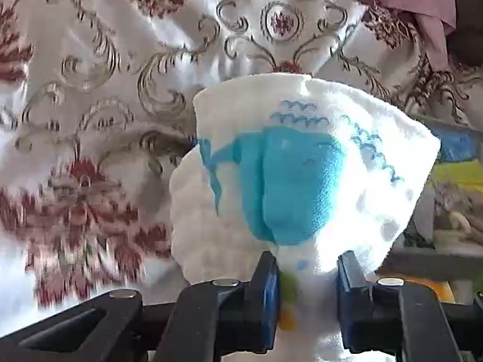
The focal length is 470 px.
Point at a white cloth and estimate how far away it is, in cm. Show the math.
Location: (304, 168)
Edge pixels: (172, 212), (387, 252)
Apparent size = √((387 − 172)² + (252 − 212)²) = 219 px
Actual size ≈ 7.5 cm
Distance from the camera = focal length × actual size / apparent size = 470 × 7.5 / 219 = 16.1 cm
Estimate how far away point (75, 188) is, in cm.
36.6
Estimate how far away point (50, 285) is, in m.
0.250
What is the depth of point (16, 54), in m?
0.455
